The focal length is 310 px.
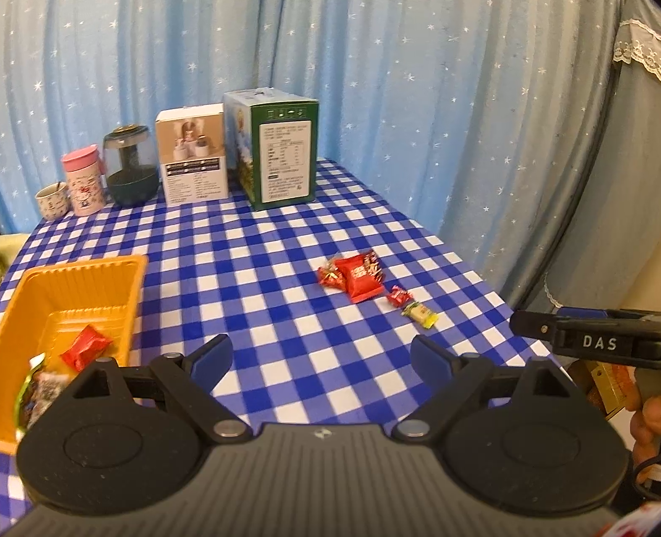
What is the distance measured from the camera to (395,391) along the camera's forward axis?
12.44 inches

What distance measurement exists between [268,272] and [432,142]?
760 mm

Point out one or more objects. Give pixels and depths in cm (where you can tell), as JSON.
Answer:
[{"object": "orange basket", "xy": [91, 270], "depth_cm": 32.9}, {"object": "dark glass jar", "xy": [130, 169]}, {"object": "blue checked tablecloth", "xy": [263, 265], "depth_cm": 46.0}, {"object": "pink tumbler", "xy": [84, 179], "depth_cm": 49.9}, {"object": "yellow-green candy", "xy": [421, 314], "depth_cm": 39.5}, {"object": "green carton", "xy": [276, 150], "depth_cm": 52.6}]

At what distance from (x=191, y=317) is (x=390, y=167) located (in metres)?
0.794

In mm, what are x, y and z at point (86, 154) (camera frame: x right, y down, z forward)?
(-520, -242, 483)

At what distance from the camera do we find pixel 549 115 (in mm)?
788

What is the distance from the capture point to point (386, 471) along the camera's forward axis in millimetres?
49

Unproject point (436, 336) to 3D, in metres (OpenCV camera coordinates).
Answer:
(0.137, 0.088, 0.380)

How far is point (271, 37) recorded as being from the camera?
2.129 ft

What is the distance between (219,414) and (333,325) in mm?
324

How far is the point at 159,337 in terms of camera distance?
33.7 centimetres

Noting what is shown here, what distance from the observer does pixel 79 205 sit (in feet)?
1.702

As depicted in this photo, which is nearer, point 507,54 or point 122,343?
point 122,343

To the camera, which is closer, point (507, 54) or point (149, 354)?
point (149, 354)

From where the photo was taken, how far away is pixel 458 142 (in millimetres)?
947

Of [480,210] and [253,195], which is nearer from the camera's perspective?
[253,195]

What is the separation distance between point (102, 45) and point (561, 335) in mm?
1090

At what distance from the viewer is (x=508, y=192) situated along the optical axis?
39.33 inches
